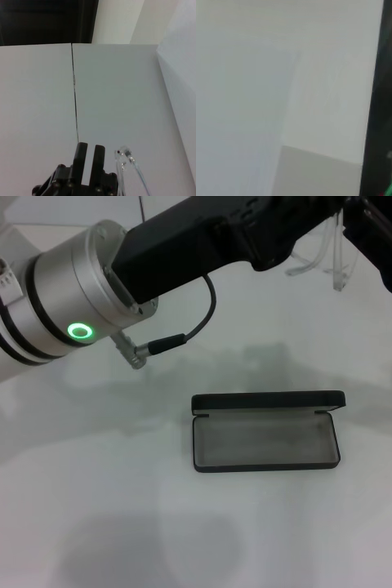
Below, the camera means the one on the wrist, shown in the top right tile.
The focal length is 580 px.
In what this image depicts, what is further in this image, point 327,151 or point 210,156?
point 327,151

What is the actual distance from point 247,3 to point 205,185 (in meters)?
1.713

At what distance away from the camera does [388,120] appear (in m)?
5.091

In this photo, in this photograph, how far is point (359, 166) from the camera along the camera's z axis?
220.2 cm

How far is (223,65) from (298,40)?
57.84 inches

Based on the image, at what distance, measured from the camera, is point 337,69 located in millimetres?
2416

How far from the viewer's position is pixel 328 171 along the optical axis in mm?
2170

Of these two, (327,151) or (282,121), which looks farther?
(327,151)

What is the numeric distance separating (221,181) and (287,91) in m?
0.213

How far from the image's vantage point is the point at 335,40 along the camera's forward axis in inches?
98.23

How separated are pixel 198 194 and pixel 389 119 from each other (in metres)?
4.307

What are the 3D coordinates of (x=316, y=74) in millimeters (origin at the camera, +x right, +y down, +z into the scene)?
(90, -95, 2386)

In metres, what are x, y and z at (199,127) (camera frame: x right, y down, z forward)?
(-0.153, 0.049, 0.931)

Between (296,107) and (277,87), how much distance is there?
1273 mm

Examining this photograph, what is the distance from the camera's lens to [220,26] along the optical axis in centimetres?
241.6

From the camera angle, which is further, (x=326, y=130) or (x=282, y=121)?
(x=326, y=130)

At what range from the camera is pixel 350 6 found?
261.6cm

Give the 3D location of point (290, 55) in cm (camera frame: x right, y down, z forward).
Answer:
(-0.6, -7.7, 106.1)

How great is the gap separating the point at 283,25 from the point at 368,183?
11.945 ft

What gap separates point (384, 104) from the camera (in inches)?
194.74

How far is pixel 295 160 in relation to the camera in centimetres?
217.3
